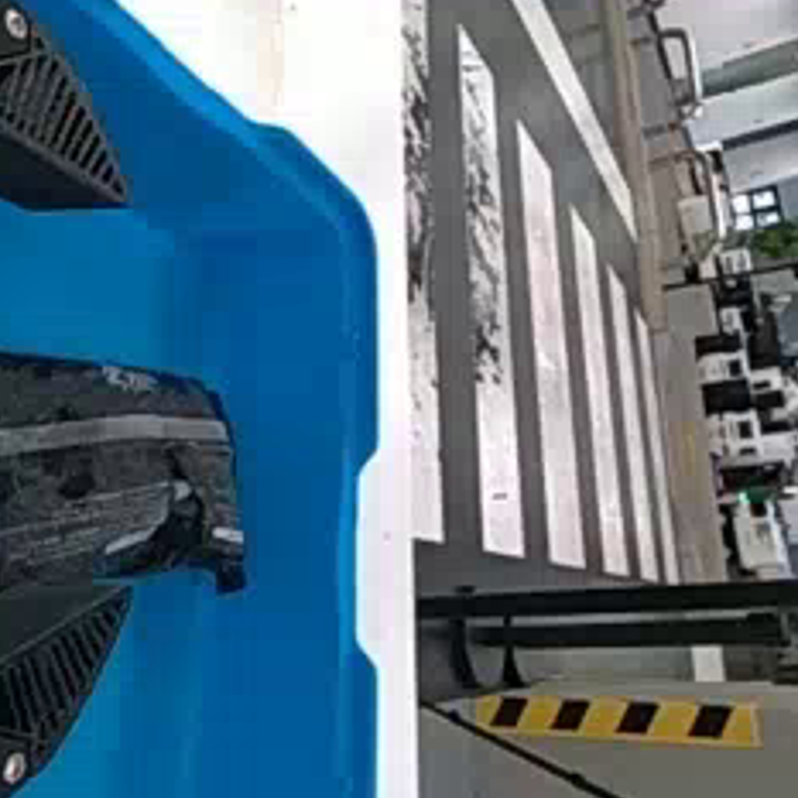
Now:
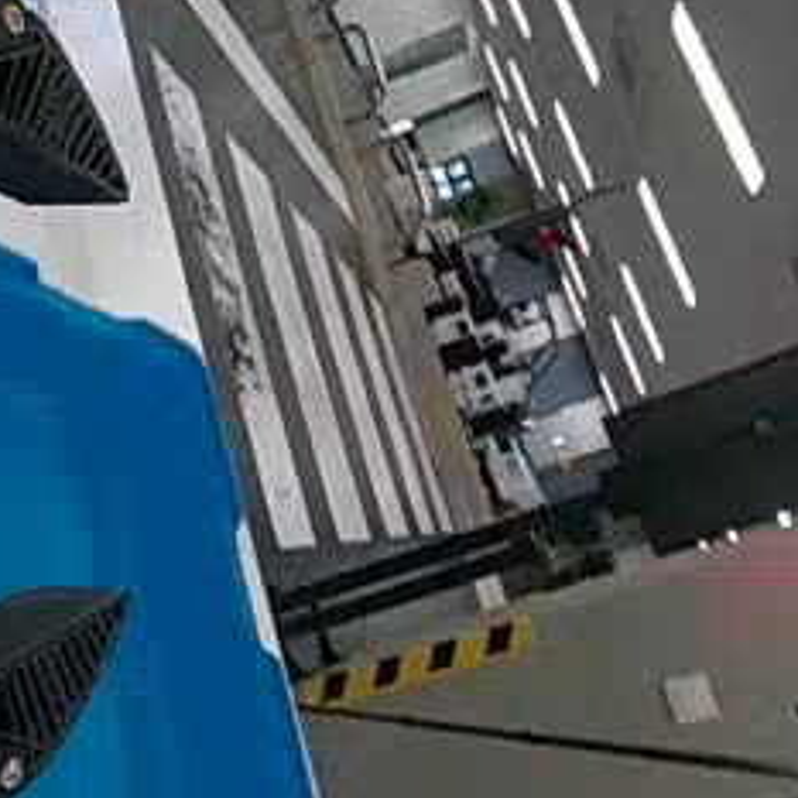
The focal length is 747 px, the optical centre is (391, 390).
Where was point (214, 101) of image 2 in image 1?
[512, 88]
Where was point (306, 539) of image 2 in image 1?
[514, 547]
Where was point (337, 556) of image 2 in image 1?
[543, 574]
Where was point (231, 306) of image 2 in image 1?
[487, 293]
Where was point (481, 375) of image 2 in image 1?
[746, 424]
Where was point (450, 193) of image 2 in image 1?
[750, 224]
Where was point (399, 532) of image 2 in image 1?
[617, 568]
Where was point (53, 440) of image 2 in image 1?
[151, 282]
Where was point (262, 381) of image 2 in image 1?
[502, 375]
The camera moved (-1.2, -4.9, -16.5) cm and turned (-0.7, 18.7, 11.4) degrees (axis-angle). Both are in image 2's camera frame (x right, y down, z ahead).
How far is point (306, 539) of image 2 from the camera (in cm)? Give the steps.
Same point in image 1: (514, 547)
Lens distortion: small
Corrected for the turn = (514, 547) rotated by (0.7, -18.7, -11.4) degrees = (297, 534)
Disparity in x = 297 - 306 = -9 px, too small to triangulate
Depth by eye: about 303.0 cm
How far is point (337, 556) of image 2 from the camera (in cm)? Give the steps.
Same point in image 1: (543, 574)
Lens distortion: small
Corrected for the turn = (543, 574) rotated by (0.7, -18.7, -11.4) degrees = (330, 552)
Disparity in x = 330 - 337 = -7 px, too small to triangulate
Depth by eye: about 334.7 cm
